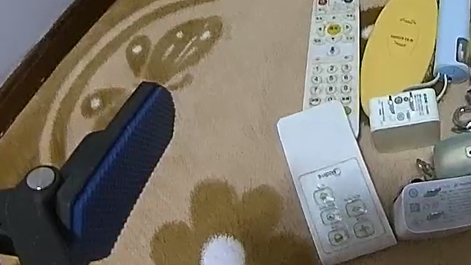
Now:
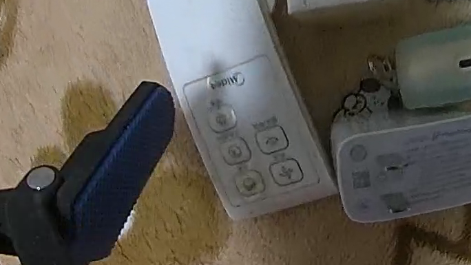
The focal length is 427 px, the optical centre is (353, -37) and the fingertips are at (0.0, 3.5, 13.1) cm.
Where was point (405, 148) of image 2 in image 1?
[439, 190]
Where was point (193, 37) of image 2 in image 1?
[306, 147]
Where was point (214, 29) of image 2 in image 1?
[320, 142]
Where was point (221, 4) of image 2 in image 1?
[325, 127]
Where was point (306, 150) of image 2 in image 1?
[378, 214]
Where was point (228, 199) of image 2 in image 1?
[323, 249]
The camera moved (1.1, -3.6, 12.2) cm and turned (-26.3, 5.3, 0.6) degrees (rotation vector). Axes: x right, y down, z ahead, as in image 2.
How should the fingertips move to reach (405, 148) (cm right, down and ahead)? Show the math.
Match in image 1: (439, 190)
Lens distortion: too large to triangulate
Estimated depth ≈ 11.8 cm
Right of the camera ≈ 1.6 cm
Down from the camera ≈ 5.5 cm
From the fingertips = (right, down, depth) − fingertips = (1.6, 5.5, 11.8) − (0.0, 3.5, 13.1) = (1.6, 2.0, -1.3) cm
Would closing now pinch that exact spot? maybe
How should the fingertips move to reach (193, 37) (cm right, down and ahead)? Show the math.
Match in image 1: (306, 147)
Lens distortion: too large to triangulate
Estimated depth ≈ 16.5 cm
Right of the camera ≈ -6.6 cm
Down from the camera ≈ 3.0 cm
From the fingertips = (right, down, depth) − fingertips = (-6.6, 3.0, 16.5) − (0.0, 3.5, 13.1) = (-6.6, -0.5, 3.4) cm
Would closing now pinch that exact spot? no
